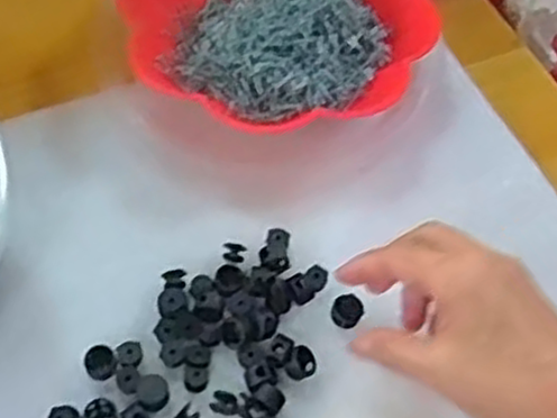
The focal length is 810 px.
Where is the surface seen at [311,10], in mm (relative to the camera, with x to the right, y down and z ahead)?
(22, -134, 543)

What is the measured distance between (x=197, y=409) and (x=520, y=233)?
23.1 cm

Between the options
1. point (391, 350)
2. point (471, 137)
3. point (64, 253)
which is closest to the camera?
point (391, 350)

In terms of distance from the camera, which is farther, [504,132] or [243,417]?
[504,132]

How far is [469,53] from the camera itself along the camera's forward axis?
2.131ft

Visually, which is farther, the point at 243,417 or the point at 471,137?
the point at 471,137

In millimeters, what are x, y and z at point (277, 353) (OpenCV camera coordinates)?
(-1, 81, 464)

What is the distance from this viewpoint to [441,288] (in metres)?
0.401

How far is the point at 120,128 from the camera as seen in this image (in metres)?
0.539

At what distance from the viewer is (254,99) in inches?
21.03

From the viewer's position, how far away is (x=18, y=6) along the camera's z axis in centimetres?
66.2

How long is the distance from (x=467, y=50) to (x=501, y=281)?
312mm

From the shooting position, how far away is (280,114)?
0.534 m

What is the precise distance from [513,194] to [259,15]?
20.7 centimetres

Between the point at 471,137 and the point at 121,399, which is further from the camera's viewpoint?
the point at 471,137

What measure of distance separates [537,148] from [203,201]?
0.870 ft

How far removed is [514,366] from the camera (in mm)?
375

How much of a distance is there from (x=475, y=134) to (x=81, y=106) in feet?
0.882

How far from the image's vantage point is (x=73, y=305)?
1.572 ft

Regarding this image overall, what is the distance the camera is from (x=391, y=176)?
0.537m

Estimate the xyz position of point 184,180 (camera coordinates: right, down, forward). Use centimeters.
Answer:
(-6.1, -1.9, 52.7)

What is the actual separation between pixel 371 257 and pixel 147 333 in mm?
135

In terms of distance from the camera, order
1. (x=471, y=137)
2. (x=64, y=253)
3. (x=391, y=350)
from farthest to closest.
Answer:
(x=471, y=137)
(x=64, y=253)
(x=391, y=350)
